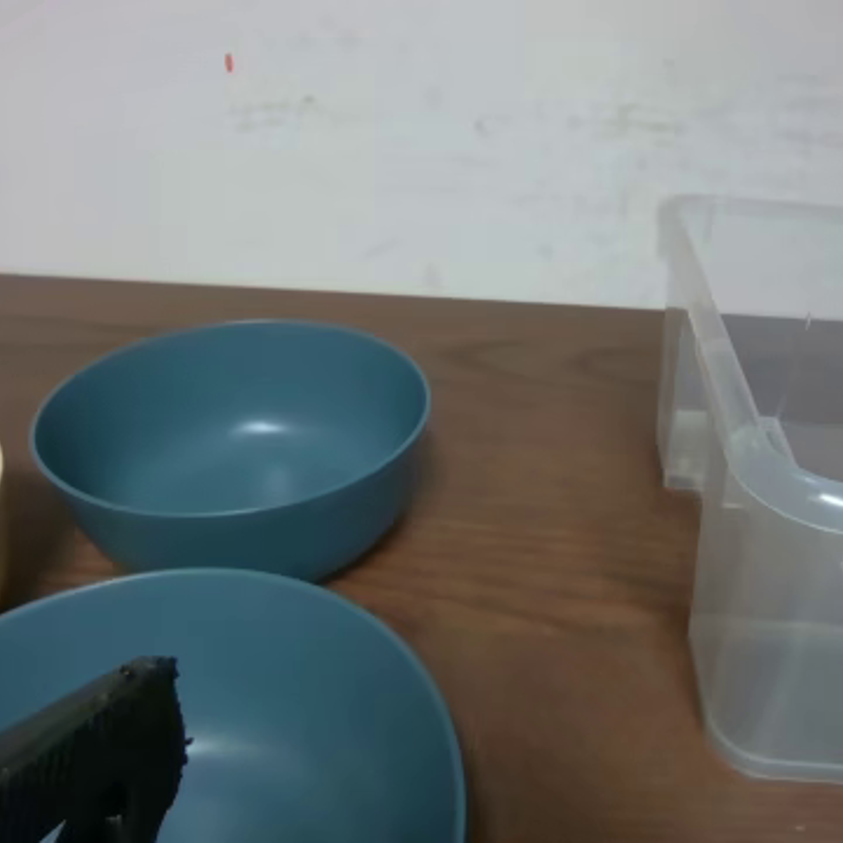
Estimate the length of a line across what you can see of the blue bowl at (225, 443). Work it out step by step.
True size ≈ 15.5 cm
Edges: (31, 436), (414, 456)
Size in pixels = sqrt((414 - 31)^2 + (456 - 436)^2) = 384 px
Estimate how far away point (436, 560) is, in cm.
35.5
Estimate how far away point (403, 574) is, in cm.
34.6
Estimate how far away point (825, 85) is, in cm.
52.6
